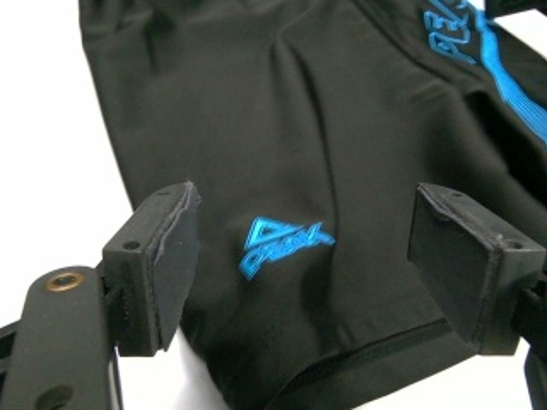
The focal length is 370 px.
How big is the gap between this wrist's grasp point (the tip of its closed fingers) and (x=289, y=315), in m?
0.043

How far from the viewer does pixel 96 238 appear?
138 mm

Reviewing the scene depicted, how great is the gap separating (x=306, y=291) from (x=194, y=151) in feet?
0.271

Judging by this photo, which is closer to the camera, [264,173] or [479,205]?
[479,205]

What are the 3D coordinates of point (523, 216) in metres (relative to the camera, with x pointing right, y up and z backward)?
(0.128, -0.006, -0.186)

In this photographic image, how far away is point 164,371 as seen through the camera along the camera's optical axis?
118 mm

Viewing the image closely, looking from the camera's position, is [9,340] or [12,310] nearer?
[9,340]

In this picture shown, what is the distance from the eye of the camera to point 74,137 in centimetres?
16.2

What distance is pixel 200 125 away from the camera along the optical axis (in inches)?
7.29

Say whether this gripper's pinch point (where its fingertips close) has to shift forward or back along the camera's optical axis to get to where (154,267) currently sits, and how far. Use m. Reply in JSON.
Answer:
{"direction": "back", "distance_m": 0.041}

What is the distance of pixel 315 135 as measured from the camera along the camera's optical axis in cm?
20.1

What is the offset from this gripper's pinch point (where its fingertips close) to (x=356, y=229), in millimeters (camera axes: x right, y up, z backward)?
(26, -4, -57)

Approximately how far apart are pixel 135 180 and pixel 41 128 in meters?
0.048

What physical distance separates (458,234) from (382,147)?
5.29 inches

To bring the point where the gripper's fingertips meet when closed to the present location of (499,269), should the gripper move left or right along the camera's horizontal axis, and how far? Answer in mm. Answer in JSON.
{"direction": "right", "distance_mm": 32}

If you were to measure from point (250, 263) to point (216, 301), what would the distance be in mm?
20

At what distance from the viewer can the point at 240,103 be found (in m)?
0.203

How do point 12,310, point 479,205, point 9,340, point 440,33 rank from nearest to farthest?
point 9,340
point 479,205
point 12,310
point 440,33

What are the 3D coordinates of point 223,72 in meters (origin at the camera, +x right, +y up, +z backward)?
(-0.029, 0.077, -0.215)

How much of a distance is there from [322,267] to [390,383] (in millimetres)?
50

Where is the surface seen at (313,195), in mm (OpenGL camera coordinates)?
(19, 4, -176)

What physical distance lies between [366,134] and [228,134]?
81mm

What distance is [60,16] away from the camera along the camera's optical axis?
210 mm

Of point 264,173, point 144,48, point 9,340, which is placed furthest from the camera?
point 144,48

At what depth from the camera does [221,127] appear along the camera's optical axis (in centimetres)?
18.8

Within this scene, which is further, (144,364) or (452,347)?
(452,347)

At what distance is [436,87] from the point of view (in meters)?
0.227
